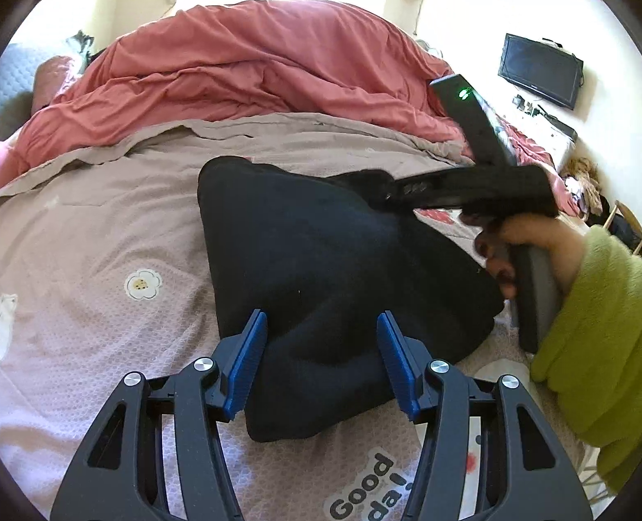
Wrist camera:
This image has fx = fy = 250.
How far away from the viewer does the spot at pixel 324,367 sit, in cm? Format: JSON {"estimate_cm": 10.4}
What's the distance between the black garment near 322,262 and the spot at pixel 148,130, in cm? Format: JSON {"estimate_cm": 44.0}
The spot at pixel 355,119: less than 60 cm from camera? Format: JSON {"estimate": true}
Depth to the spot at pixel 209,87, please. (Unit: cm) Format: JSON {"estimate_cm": 39.2}
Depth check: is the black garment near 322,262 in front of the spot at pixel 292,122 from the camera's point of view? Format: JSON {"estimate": true}
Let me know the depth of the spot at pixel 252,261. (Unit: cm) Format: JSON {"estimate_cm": 13.1}
